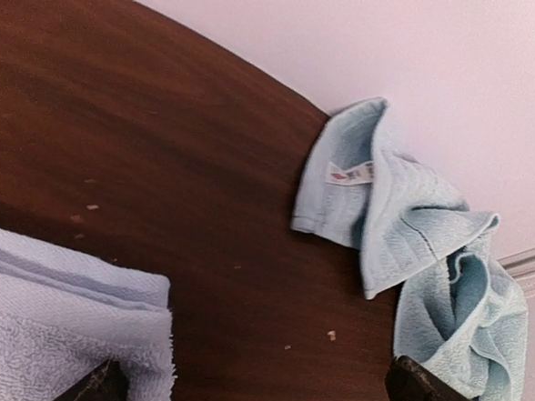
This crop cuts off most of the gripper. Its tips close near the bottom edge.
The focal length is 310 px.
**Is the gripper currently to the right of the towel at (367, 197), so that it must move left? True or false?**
False

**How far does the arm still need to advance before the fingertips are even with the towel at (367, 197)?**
10.5 cm

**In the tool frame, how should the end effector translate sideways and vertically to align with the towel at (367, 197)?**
6.7 cm right, 2.6 cm up

